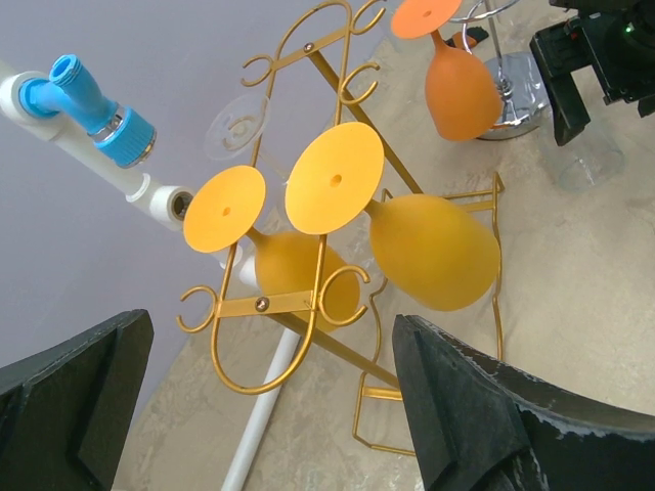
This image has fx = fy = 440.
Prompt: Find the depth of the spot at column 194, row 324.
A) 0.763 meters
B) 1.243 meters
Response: A

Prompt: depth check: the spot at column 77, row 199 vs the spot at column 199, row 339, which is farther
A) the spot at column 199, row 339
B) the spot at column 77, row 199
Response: A

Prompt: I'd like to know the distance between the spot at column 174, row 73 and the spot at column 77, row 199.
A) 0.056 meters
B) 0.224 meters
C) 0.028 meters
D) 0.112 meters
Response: B

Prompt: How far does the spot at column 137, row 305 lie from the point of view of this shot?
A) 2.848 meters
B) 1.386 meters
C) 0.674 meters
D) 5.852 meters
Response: C

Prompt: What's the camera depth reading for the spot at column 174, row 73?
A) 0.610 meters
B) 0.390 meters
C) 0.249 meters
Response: A

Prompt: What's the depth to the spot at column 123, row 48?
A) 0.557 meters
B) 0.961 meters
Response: A

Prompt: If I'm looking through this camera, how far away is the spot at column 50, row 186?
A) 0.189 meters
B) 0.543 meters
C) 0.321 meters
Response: B

